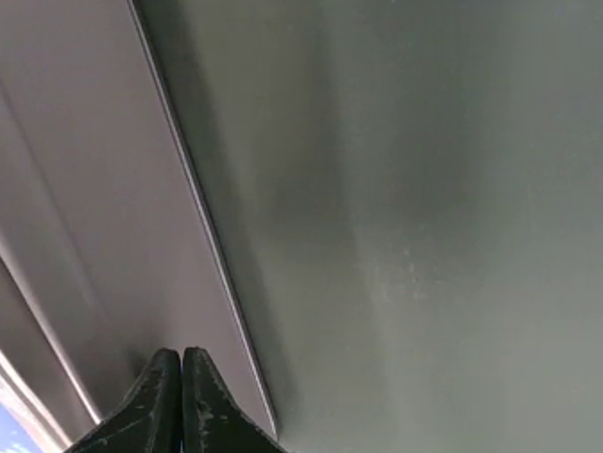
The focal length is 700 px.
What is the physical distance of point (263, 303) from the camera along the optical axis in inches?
7.08

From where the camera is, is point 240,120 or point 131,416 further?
point 240,120

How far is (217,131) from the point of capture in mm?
149

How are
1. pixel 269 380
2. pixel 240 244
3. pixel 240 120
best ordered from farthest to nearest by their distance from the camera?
pixel 269 380 > pixel 240 244 > pixel 240 120

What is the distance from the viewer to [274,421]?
21.0 cm

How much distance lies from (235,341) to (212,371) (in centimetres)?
5.4

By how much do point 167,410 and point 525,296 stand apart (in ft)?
0.281

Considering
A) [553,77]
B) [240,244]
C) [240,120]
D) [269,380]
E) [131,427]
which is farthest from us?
[269,380]

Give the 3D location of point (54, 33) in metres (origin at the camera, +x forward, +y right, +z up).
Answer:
(0.110, -0.040, 0.031)

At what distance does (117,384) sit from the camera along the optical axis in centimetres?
12.7

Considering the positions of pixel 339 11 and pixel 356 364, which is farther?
pixel 356 364

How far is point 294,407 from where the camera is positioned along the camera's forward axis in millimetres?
205

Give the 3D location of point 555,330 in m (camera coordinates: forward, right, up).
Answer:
(0.159, 0.054, -0.023)

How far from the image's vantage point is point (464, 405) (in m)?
0.183

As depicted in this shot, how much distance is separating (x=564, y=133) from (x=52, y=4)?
8.9 cm

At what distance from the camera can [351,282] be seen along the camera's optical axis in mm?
167

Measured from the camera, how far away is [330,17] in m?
0.126

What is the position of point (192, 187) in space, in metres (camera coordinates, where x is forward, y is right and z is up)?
(0.156, -0.024, 0.009)

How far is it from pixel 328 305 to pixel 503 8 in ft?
0.266

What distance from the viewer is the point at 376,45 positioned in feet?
0.418

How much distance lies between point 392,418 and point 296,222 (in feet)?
0.227

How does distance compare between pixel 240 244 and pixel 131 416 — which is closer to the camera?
pixel 131 416

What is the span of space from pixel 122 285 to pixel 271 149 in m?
0.043
